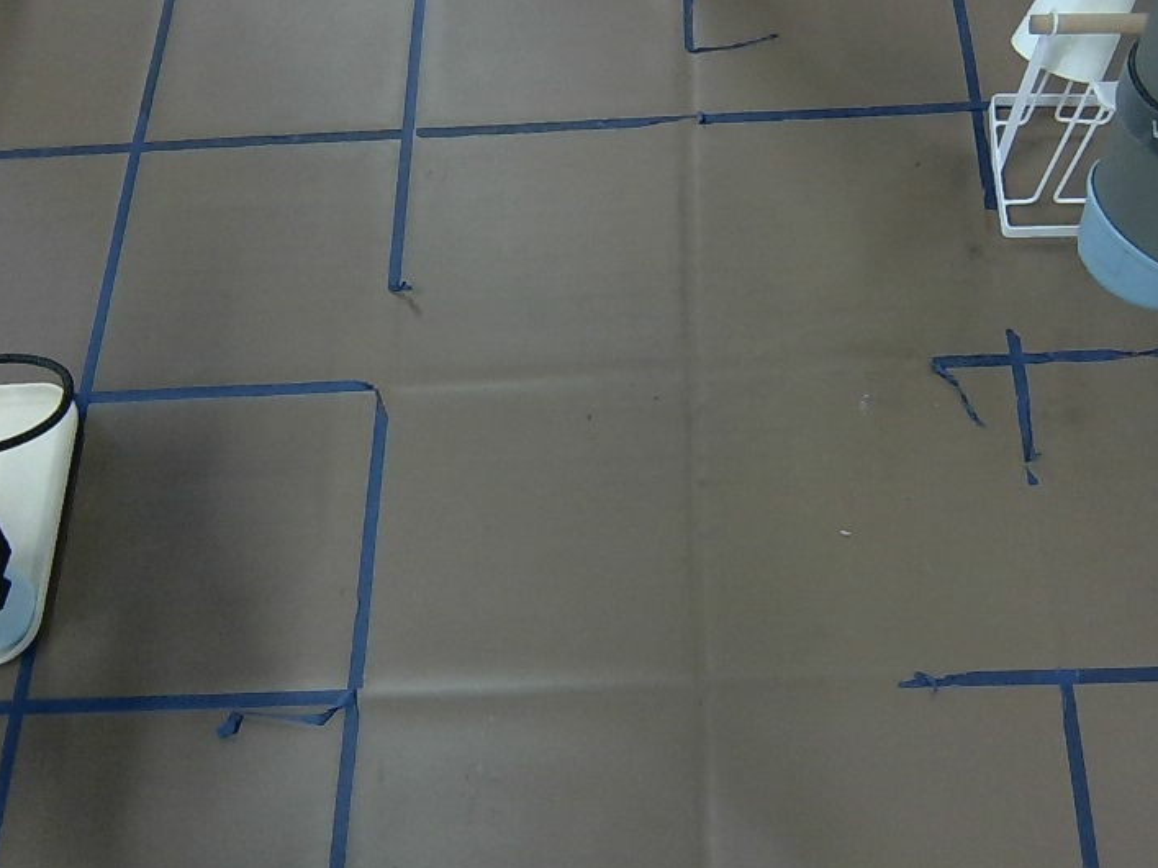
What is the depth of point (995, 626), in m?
0.795
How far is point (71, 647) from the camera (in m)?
0.826
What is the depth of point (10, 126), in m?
1.030
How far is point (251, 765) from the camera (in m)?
0.780
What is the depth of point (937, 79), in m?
0.987
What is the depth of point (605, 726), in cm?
77.7
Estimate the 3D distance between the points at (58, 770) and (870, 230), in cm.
72.0
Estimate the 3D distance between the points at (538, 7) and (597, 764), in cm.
66.4
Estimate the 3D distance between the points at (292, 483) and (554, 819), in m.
0.319
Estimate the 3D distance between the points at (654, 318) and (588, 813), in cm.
37.0
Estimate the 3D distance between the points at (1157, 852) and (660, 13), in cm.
77.4
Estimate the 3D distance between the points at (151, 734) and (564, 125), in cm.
57.4
